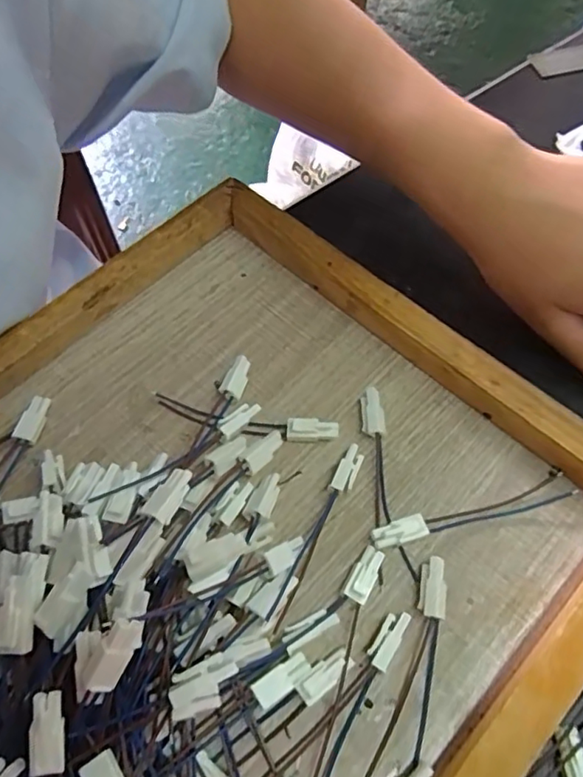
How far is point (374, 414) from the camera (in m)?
0.283
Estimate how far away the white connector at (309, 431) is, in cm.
28.4
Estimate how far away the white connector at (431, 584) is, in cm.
24.8
